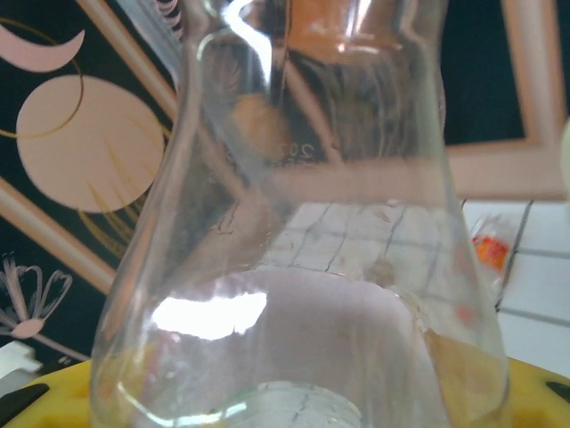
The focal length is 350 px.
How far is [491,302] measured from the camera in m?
0.464

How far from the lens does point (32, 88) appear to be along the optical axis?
586 millimetres

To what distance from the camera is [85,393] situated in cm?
6.4

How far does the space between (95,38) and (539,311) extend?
2.735 feet

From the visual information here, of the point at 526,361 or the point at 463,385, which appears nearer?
the point at 463,385

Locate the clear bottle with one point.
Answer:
[304, 223]

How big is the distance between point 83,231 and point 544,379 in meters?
0.722

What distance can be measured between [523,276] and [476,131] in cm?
21.8

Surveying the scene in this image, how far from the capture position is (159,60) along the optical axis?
2.399ft

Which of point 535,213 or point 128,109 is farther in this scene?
point 128,109

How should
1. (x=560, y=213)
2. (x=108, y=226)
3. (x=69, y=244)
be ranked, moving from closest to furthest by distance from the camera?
(x=560, y=213), (x=69, y=244), (x=108, y=226)

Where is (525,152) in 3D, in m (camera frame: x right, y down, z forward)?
(0.348, -0.095, 0.503)

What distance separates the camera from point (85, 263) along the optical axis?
0.653 m

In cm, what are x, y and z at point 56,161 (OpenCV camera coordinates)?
(-40.3, -9.8, 61.5)

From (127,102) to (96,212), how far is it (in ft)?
0.742

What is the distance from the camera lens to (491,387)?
0.226 feet

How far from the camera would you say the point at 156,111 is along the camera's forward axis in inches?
28.85

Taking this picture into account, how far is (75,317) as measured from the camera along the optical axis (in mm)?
644
